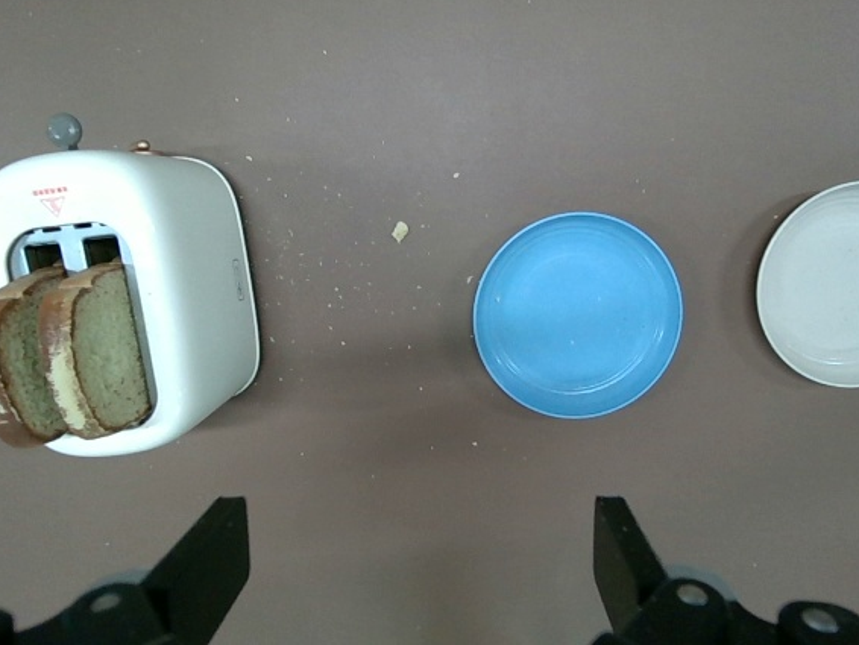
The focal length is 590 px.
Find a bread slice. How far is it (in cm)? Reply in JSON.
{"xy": [88, 340], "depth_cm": 36.2}
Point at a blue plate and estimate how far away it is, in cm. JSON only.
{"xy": [578, 314], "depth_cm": 57.2}
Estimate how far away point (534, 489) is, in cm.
60.4
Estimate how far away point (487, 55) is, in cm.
54.3
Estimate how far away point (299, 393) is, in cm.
58.8
